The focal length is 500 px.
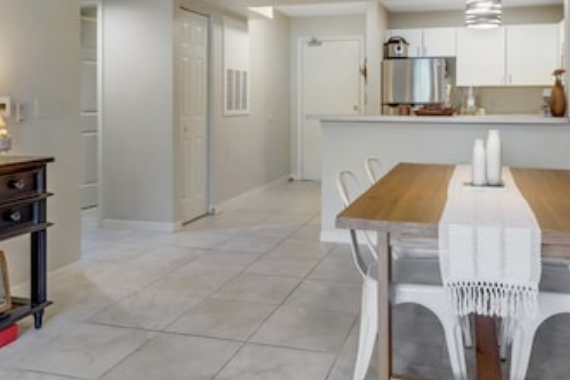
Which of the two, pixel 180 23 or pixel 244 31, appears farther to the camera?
pixel 244 31

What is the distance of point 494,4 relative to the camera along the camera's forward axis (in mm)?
2433

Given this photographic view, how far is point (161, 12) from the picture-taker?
4591 mm

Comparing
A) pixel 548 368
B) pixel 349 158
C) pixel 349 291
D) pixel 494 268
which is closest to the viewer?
pixel 494 268

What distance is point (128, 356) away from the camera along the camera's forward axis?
102 inches

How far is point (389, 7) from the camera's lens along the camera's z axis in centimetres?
626

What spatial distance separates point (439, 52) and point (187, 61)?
3.16 m

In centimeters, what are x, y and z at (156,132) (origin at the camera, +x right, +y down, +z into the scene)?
(-117, -56, 477)

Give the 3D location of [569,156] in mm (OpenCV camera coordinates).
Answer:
(2176, -256, 3639)

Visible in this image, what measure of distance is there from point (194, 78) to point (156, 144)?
0.83 m

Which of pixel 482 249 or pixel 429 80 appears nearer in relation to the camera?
pixel 482 249

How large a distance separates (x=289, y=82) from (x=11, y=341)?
552 centimetres

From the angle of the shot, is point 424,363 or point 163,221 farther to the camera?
point 163,221

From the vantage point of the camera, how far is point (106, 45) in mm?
4817

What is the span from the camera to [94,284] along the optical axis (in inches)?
141

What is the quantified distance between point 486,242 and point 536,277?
18 cm

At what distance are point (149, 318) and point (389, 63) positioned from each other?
447 cm

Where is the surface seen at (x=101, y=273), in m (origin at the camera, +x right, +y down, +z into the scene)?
(-1.26, 0.55, 3.79)

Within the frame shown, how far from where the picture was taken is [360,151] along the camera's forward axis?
428cm

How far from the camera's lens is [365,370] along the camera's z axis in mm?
2104

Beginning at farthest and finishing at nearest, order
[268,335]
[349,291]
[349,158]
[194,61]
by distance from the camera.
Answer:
[194,61] → [349,158] → [349,291] → [268,335]

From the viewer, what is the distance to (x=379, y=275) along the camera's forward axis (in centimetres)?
184

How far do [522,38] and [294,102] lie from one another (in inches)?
134
